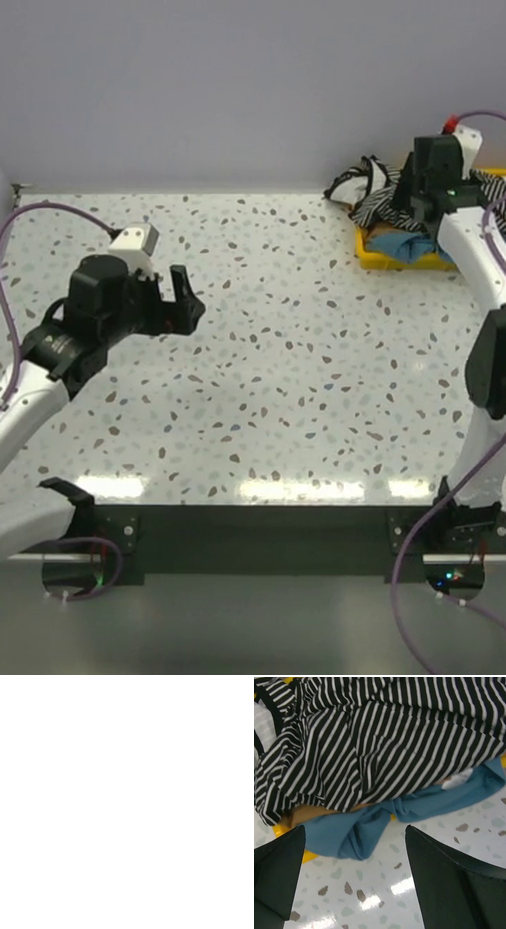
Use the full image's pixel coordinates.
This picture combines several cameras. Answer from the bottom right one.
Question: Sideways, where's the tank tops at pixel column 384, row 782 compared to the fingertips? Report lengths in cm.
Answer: right 2.9

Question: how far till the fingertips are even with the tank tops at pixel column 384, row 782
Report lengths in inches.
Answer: 2.9

